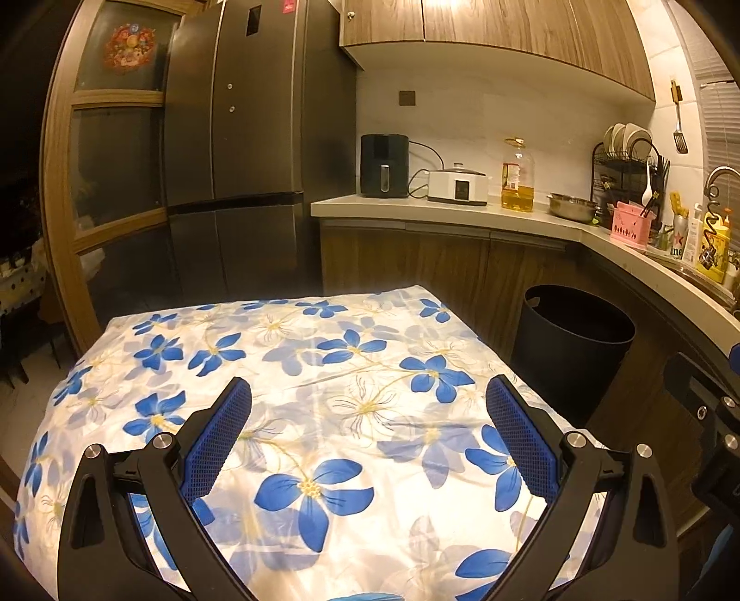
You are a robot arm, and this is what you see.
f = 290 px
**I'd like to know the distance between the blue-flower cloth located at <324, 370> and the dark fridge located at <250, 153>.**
Estimated: 837 mm.

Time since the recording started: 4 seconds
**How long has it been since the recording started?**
It has been 4 seconds since the recording started.

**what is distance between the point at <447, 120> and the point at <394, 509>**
Close to 1545 mm.

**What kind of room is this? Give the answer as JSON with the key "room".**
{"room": "kitchen"}

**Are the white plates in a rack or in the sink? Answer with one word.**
Rack

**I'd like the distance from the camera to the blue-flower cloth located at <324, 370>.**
Approximately 367 mm.

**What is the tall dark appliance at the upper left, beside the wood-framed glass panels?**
It is a refrigerator.

